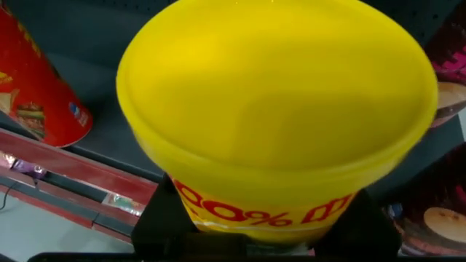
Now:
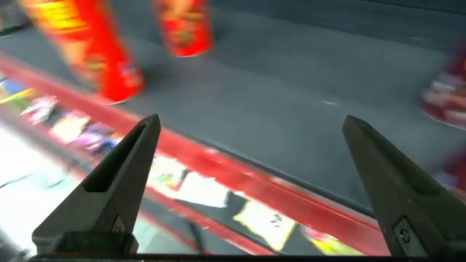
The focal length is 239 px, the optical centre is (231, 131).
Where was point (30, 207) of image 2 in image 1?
out of view
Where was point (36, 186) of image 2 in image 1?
out of view
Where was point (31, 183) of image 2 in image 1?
out of view
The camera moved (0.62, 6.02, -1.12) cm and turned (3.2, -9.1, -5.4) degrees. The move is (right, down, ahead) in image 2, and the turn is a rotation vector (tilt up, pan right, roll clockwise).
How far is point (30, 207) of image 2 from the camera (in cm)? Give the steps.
Same point in image 1: out of view, so can't triangulate
Estimated depth ≈ 121.3 cm
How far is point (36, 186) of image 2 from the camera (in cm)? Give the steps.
Same point in image 1: out of view, so can't triangulate
Estimated depth ≈ 127.2 cm
